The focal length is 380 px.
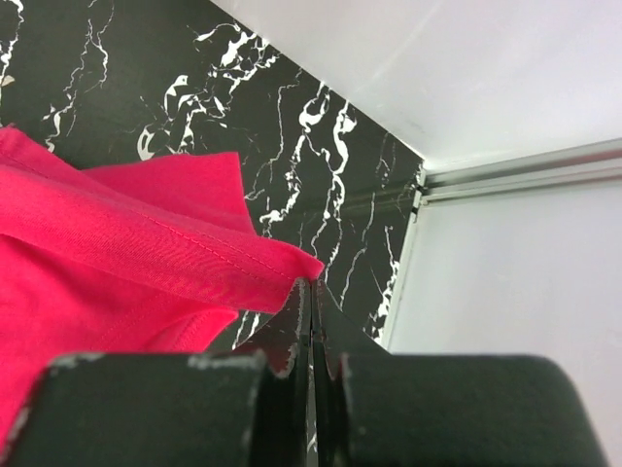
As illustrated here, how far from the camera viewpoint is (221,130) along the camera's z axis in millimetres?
310

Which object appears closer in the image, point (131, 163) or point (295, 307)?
point (295, 307)

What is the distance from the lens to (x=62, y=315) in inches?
9.27

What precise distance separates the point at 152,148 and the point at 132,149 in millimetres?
14

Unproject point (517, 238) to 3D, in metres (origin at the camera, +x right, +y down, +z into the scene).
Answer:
(0.207, 0.001, 0.386)

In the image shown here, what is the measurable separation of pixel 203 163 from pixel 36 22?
5.24 inches

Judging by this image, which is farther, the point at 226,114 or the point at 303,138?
the point at 303,138

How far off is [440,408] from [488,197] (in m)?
0.45

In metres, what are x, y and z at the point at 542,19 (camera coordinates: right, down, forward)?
(0.147, -0.140, 0.242)

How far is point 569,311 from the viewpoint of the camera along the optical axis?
0.33m

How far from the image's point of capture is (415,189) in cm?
44.3

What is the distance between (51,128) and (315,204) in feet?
0.69

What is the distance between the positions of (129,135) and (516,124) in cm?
32.8

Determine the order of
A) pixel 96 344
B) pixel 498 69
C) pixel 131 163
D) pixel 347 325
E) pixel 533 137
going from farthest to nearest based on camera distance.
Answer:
pixel 533 137, pixel 498 69, pixel 131 163, pixel 96 344, pixel 347 325

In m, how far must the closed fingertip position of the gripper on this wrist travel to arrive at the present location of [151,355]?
0.12

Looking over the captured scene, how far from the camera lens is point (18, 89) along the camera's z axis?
0.23 meters

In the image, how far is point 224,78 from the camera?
31.2 centimetres

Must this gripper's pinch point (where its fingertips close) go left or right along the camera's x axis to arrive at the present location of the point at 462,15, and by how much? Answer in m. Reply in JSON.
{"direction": "right", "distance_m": 0.102}

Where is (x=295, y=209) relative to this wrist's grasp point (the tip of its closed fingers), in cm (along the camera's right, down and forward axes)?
(-1.6, -4.5, 20.0)

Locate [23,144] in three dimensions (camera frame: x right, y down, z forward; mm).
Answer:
(-174, -56, 225)

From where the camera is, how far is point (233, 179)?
11.98 inches

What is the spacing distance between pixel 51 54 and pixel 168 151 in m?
0.09

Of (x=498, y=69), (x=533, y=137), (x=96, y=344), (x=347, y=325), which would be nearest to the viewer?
(x=347, y=325)

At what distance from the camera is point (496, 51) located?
276 mm

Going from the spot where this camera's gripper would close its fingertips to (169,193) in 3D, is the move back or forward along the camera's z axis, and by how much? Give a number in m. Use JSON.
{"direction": "forward", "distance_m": 0.114}

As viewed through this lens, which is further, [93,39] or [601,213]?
[601,213]

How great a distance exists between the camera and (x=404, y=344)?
1.460 feet
